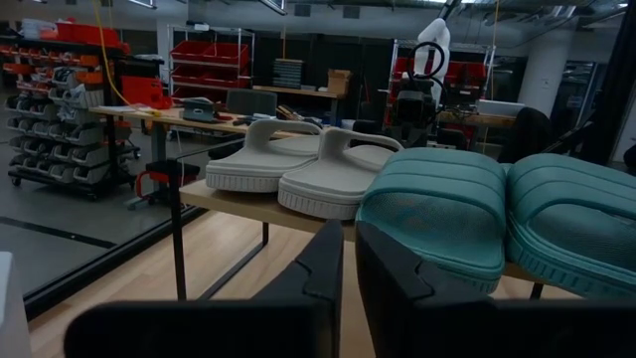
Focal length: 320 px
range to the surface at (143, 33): 4.7 m.
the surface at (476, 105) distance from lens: 2.4 m.
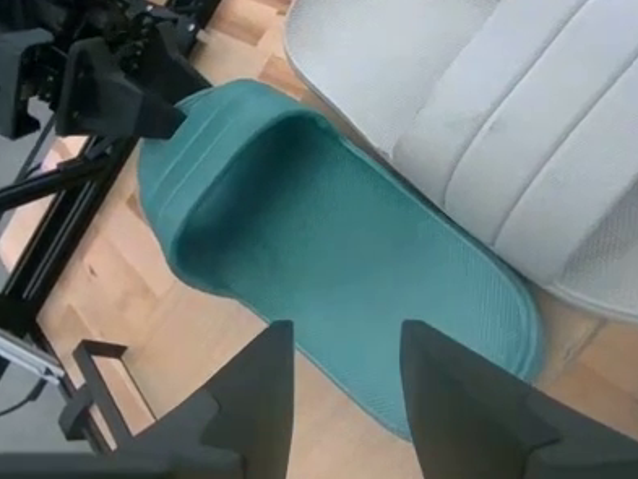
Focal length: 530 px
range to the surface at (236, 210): 0.3 m.
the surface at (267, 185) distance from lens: 0.3 m.
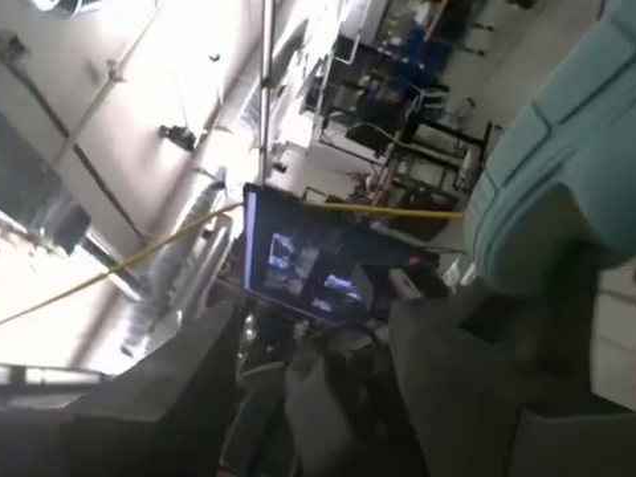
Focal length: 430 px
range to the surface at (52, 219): 2.2 m.
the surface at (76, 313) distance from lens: 3.2 m.
